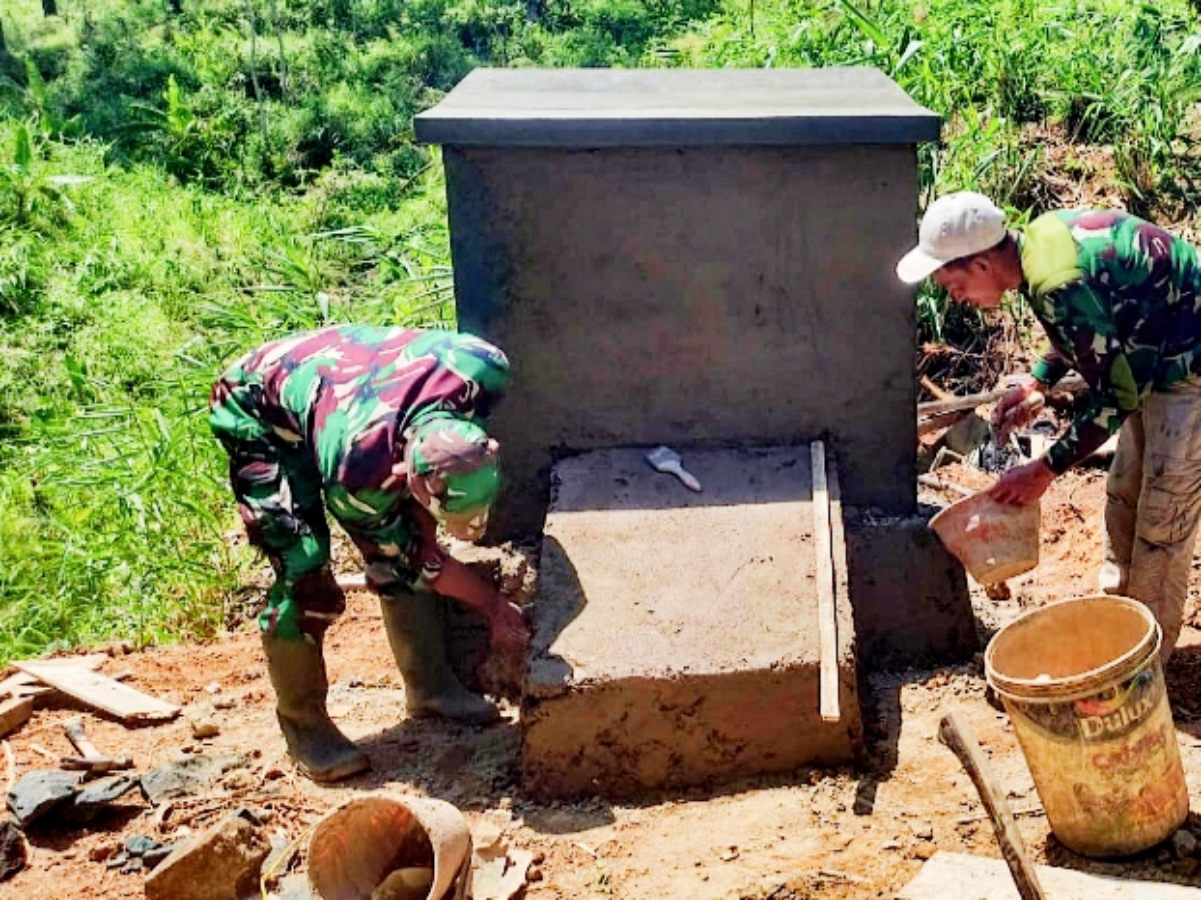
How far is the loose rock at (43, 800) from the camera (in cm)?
406.6
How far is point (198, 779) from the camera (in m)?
4.242
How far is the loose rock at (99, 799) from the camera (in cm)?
408.6
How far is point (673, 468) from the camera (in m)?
4.842
